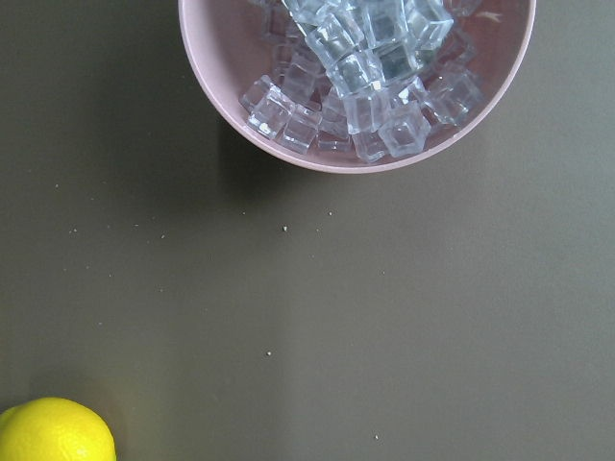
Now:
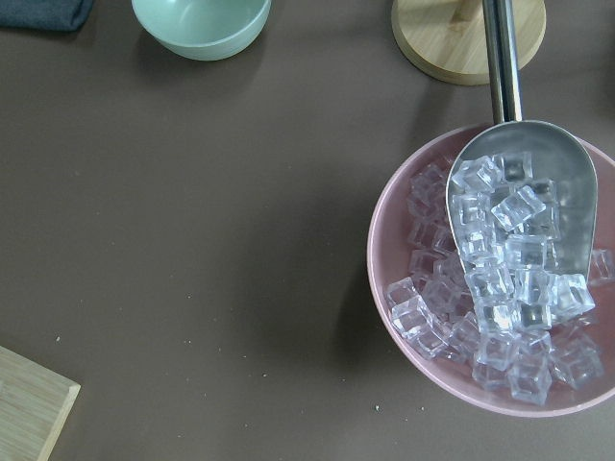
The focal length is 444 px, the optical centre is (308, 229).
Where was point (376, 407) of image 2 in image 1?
[284, 228]
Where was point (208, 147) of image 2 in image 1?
[12, 12]
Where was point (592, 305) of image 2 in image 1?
[451, 22]
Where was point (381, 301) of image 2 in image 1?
[223, 99]
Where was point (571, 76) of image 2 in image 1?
out of view
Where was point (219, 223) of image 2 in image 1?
[58, 94]
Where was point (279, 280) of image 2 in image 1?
[144, 135]
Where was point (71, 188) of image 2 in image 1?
out of view
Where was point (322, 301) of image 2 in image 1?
[197, 140]
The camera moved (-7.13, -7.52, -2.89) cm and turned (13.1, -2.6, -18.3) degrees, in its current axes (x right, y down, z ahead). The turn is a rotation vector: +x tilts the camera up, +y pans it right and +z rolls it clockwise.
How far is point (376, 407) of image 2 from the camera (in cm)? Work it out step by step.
Match in image 1: (284, 228)
Lens distortion: small
Corrected for the turn = (284, 228) rotated by (-13.1, 2.6, 18.3) degrees = (289, 325)
Shift in x = 289 - 376 = -87 px
Pixels from centre = 289 - 308 = -19 px
Depth = (focal length * move right - pixels from centre * move ahead) / shift = (444 * (-7.13) - (-19) * (-2.89)) / (-87) = (-3165.72 - 54.91) / (-87) = -3220.63 / (-87) = 37.0 cm
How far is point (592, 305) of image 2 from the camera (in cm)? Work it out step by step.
Match in image 1: (451, 22)
Lens distortion: small
Corrected for the turn = (451, 22) rotated by (-13.1, 2.6, 18.3) degrees = (503, 186)
Shift in y = 186 - 305 = -119 px
Pixels from centre = 186 - 229 = -43 px
Depth = (focal length * move down - pixels from centre * move ahead) / shift = (444 * (-7.52) - (-43) * (-2.89)) / (-119) = (-3338.88 - 124.27) / (-119) = -3463.15 / (-119) = 29.1 cm
